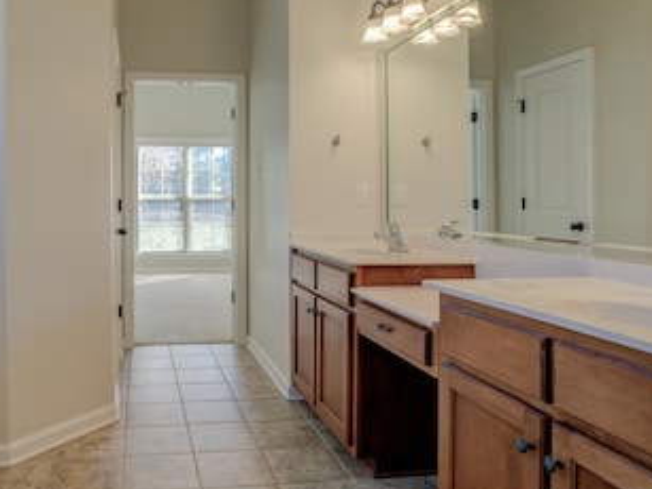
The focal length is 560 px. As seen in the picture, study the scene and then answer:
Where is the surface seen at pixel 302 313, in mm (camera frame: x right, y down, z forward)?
(-144, 336, 2904)

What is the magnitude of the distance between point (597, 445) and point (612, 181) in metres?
0.87

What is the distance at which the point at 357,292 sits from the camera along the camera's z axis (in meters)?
2.30

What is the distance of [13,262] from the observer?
6.97ft

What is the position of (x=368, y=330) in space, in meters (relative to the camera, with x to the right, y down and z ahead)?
(0.13, 0.31, 2.23)

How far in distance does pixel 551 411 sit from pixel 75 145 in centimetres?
200

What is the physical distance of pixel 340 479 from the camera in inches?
91.7

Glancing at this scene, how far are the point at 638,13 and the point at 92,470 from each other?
2373mm

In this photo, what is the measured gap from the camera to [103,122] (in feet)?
7.89

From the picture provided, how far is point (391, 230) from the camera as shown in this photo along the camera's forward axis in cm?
271

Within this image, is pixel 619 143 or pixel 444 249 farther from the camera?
pixel 444 249

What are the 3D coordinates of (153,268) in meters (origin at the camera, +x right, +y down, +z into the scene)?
(-2.46, 0.34, 7.70)

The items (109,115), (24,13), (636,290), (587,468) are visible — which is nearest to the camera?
(587,468)

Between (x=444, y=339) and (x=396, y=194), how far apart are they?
1.44 m

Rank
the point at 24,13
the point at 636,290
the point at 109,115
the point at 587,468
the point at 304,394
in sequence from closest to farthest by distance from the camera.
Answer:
the point at 587,468, the point at 636,290, the point at 24,13, the point at 109,115, the point at 304,394

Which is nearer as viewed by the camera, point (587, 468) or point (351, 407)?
point (587, 468)

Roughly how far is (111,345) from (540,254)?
72.8 inches

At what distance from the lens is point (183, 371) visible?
351 centimetres

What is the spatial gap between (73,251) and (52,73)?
2.60 ft

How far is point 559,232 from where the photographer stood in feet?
6.73

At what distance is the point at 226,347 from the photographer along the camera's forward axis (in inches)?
161

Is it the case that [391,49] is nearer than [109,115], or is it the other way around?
[109,115]

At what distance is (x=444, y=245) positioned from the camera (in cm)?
273
